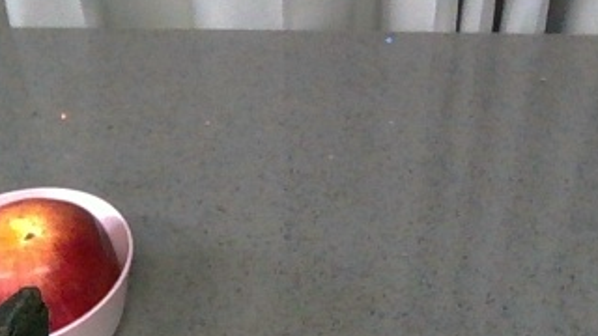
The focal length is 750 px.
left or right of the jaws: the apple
Left
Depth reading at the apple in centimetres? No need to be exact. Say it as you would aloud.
Thirty-six centimetres
